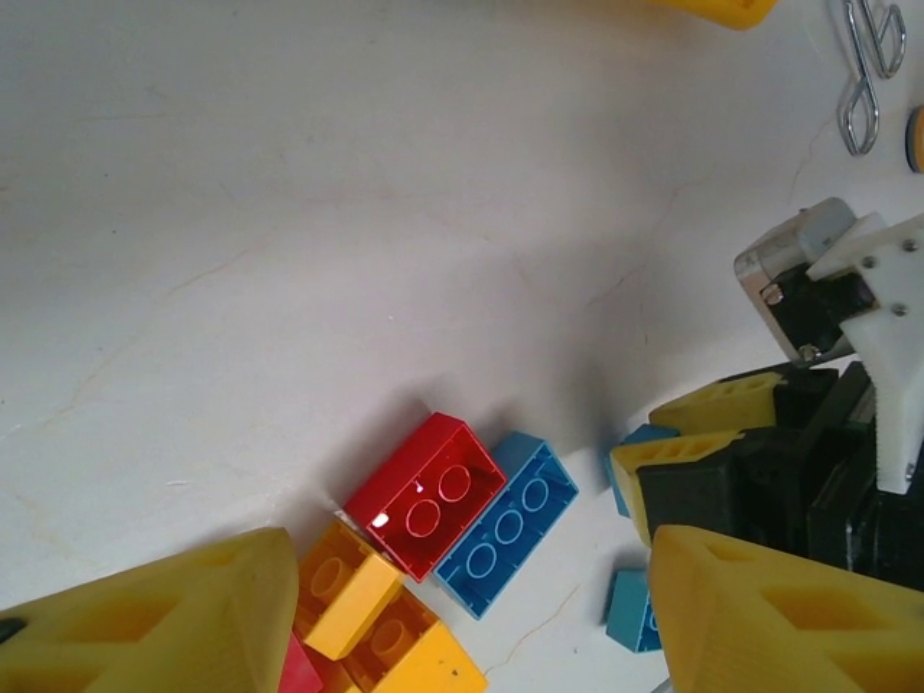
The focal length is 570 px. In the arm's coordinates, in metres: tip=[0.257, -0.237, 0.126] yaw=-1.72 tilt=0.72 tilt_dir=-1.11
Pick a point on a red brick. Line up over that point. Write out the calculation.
Red brick: pixel (429, 494)
Where the gripper would land: (275, 439)
Offset right in the image ≈ 0.045 m
Offset up in the image ≈ -0.022 m
Image right, in the arm's axes = (cos(yaw), sin(yaw)) = (cos(-1.72), sin(-1.72)) = (-0.149, -0.989)
Image up, in the arm's axes = (-sin(yaw), cos(yaw)) = (0.989, -0.149)
Move = offset right × image right + offset up × image up = 0.045 × (-0.149, -0.989) + (-0.022) × (0.989, -0.149) = (-0.028, -0.041) m
Goal = tip + move = (0.257, -0.237) + (-0.028, -0.041) = (0.229, -0.278) m
Length of the move = √((-0.028)² + (-0.041)²) = 0.050 m
Lined up before moving (within 0.02 m)? 0.050 ≥ 0.02, so no
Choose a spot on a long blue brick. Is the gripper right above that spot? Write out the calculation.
Long blue brick: pixel (508, 523)
Where the gripper would land: (275, 439)
Offset right in the image ≈ 0.081 m
Offset up in the image ≈ -0.041 m
Image right, in the arm's axes = (cos(yaw), sin(yaw)) = (cos(-1.72), sin(-1.72)) = (-0.149, -0.989)
Image up, in the arm's axes = (-sin(yaw), cos(yaw)) = (0.989, -0.149)
Move = offset right × image right + offset up × image up = 0.081 × (-0.149, -0.989) + (-0.041) × (0.989, -0.149) = (-0.053, -0.074) m
Goal = tip + move = (0.257, -0.237) + (-0.053, -0.074) = (0.204, -0.311) m
Length of the move = √((-0.053)² + (-0.074)²) = 0.091 m
Lined up (within 0.02 m)? 0.091 ≥ 0.02, so no
